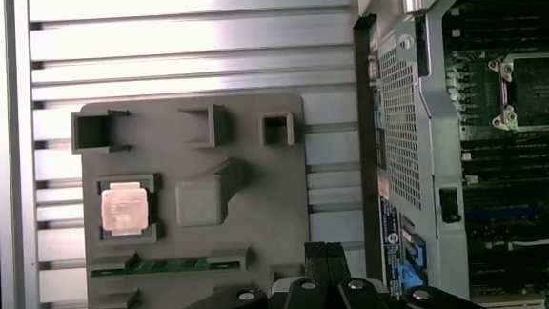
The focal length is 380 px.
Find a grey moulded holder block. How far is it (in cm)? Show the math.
Location: (93, 130)
Opposite edges: (71, 132), (119, 131)
Apparent size = √((119 − 71)² + (132 − 131)²) = 48 px
Actual size ≈ 4.7 cm
Distance from the camera = focal length × actual size / apparent size = 380 × 4.7 / 48 = 37.2 cm
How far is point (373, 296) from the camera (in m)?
0.104
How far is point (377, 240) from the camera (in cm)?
36.1
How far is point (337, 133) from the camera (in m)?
0.379
